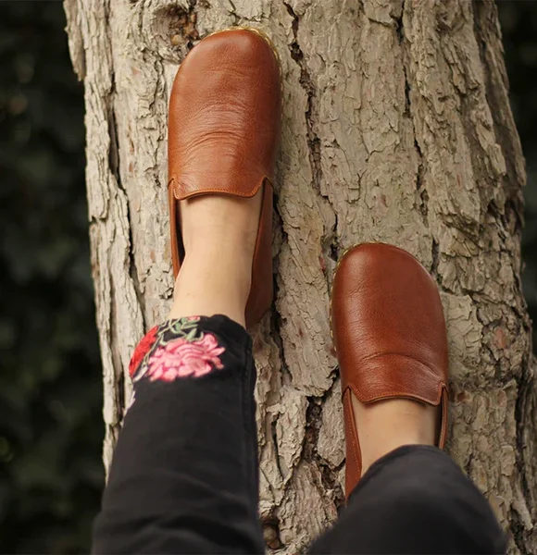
> Before I do anything, I need to know how wide the brown leather loafer at (226, 139) is. In millimetres, please.
96 millimeters
> What does the brown leather loafer at (226, 139) measure lengthwise? In millimetres, please.
255 millimeters
